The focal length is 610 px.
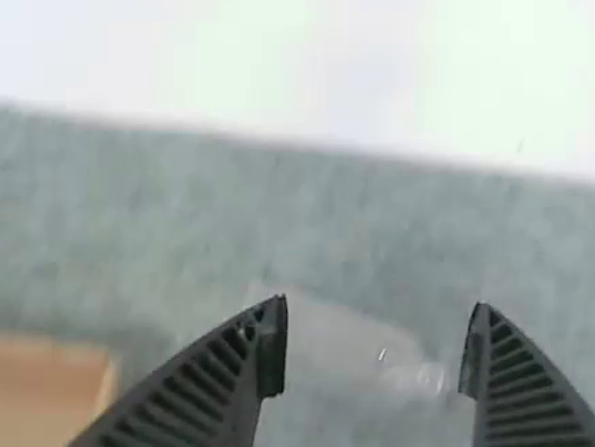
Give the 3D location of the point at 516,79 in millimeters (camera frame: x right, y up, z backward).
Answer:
(146, 96, -399)

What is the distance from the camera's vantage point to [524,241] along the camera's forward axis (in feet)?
1.375

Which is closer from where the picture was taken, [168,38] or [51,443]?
[51,443]

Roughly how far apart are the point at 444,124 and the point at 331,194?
0.098 meters

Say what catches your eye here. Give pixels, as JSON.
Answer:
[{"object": "clear bottle", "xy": [361, 348]}]

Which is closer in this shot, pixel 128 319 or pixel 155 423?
pixel 155 423

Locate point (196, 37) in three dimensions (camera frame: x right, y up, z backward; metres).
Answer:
(-0.067, 0.124, -0.409)

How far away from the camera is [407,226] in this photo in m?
0.410

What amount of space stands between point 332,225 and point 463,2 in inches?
6.34

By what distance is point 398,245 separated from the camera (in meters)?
0.401

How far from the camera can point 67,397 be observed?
0.334 meters

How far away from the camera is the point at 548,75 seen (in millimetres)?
396

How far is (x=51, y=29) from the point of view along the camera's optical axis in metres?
0.422

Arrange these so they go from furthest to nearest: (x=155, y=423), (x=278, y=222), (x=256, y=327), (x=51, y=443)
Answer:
(x=278, y=222) > (x=51, y=443) > (x=256, y=327) > (x=155, y=423)

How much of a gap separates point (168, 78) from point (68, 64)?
0.070 m

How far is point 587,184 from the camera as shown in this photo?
1.493ft

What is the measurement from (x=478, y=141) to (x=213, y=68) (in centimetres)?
19.6

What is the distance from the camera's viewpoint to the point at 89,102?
1.483ft
